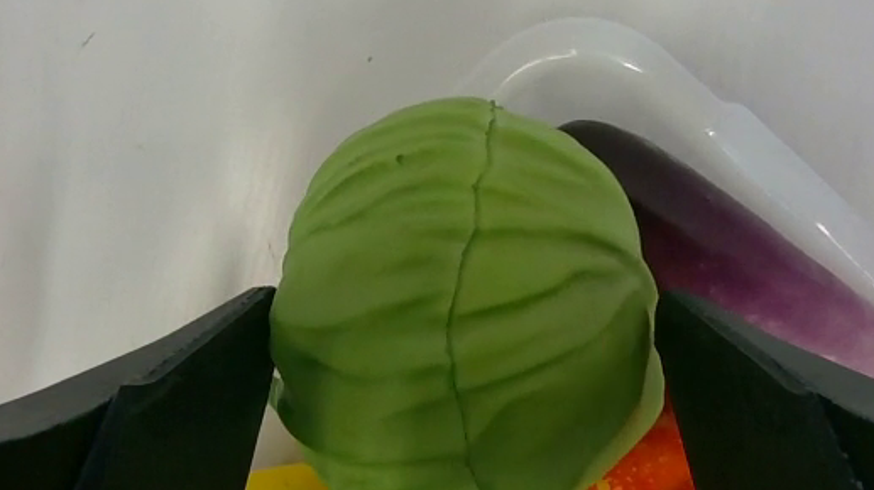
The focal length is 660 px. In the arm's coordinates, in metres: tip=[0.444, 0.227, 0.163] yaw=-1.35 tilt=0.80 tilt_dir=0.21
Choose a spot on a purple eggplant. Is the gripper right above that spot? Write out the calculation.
Purple eggplant: pixel (771, 277)
Spot straight below the gripper: (465, 302)
Offset right in the picture ≈ 0.085 m
Offset up in the picture ≈ -0.001 m
Picture right, in the arm's axes = (cos(yaw), sin(yaw)) = (cos(-1.35), sin(-1.35)) = (0.219, -0.976)
Picture up, in the arm's axes = (-sin(yaw), cos(yaw)) = (0.976, 0.219)
Move = offset right · picture right + offset up · picture up = 0.085 · (0.219, -0.976) + (-0.001) · (0.976, 0.219) = (0.018, -0.083) m
Goal = tip + move = (0.444, 0.227) + (0.018, -0.083) = (0.462, 0.144) m
Length of the move = √(0.018² + (-0.083)²) = 0.085 m
Lined up (within 0.02 m)? 0.085 ≥ 0.02, so no
